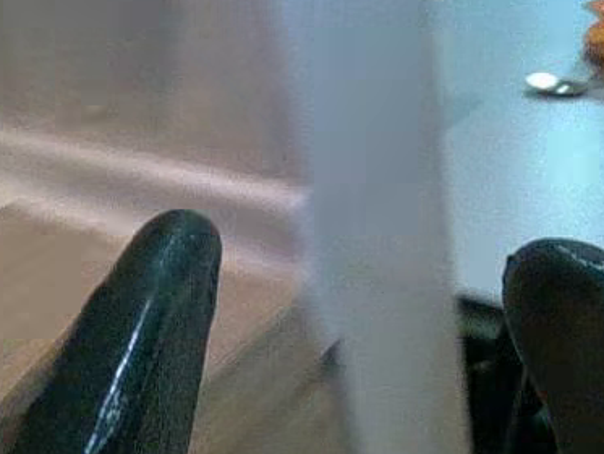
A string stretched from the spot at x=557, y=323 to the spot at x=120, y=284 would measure 6 cm.
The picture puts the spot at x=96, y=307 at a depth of 7 cm.
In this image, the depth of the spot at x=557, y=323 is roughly 9 cm.
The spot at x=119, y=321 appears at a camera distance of 7 cm.
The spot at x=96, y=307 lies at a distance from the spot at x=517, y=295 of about 6 cm.
